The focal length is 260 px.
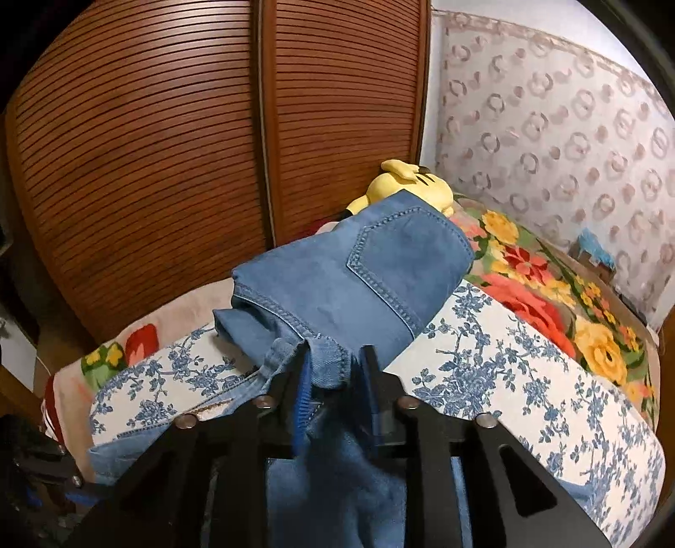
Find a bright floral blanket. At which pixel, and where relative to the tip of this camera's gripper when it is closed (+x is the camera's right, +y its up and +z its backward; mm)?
(549, 287), offset (801, 38, -616)

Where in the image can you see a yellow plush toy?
(405, 186)

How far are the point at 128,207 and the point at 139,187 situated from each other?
0.05 m

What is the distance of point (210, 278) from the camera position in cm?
67.8

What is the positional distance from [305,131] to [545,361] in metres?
0.70

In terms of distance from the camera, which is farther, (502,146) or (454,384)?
(502,146)

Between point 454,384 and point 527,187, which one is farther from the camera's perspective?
point 527,187

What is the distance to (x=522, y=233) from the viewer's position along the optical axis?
98.3 cm

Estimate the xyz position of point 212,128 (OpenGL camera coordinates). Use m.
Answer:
(-0.280, 0.363, -0.466)

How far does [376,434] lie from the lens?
7.0 cm

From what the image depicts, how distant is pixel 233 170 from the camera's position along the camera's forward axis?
0.57m

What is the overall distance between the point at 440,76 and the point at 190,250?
1964 millimetres

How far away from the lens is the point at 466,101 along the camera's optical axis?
1304 mm

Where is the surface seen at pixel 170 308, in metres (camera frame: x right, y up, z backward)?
(-0.441, -0.055, -0.596)

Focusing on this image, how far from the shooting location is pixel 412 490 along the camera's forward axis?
0.05 m

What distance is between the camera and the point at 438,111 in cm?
149.9

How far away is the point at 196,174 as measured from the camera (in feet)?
1.65

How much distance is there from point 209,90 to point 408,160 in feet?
2.63

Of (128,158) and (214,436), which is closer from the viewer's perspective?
(214,436)
